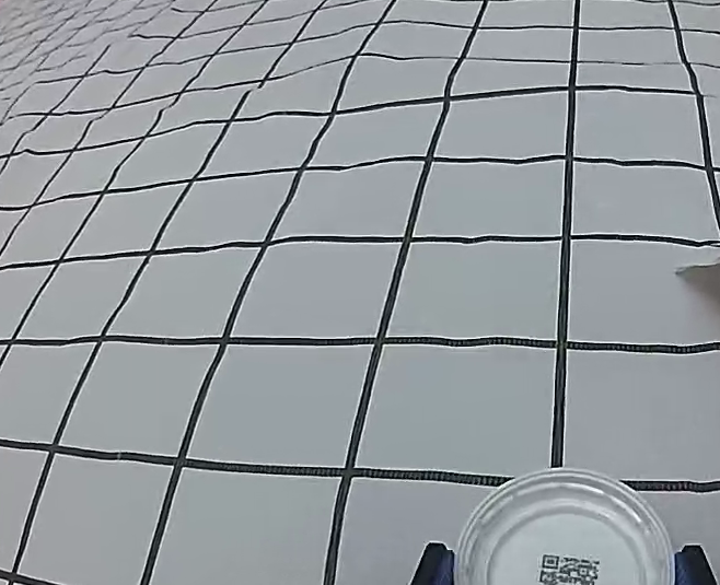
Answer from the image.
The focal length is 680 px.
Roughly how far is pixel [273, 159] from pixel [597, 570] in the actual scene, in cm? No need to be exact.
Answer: 19 centimetres
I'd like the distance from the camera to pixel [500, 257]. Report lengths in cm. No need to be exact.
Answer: 18 centimetres
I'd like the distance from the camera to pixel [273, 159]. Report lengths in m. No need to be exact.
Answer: 0.25 metres
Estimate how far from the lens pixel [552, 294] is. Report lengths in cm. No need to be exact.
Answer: 17 centimetres
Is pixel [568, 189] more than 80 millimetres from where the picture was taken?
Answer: yes
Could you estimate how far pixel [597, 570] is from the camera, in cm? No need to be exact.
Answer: 11 centimetres
